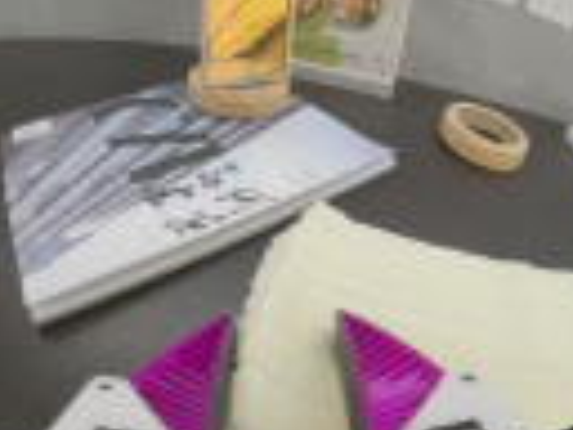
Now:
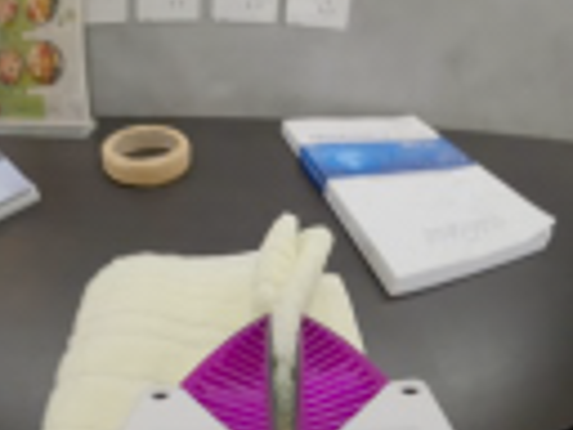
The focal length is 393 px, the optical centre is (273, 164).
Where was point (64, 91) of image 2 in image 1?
[371, 42]
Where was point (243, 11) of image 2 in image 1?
[552, 11]
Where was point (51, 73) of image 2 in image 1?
[361, 18]
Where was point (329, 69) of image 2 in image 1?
out of view
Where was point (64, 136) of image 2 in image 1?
[360, 91]
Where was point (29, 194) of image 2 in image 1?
[385, 161]
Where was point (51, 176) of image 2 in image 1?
[384, 140]
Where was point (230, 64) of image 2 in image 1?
[529, 58]
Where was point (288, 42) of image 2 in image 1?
out of view
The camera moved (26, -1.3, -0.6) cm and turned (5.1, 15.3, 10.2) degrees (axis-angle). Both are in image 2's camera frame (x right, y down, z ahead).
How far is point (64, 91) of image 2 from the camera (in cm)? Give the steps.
In image 1: (371, 42)
Lens distortion: too large to triangulate
Depth: about 47.7 cm
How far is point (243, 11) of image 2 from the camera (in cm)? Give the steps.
In image 1: (552, 11)
Lens distortion: too large to triangulate
Depth: about 50.6 cm
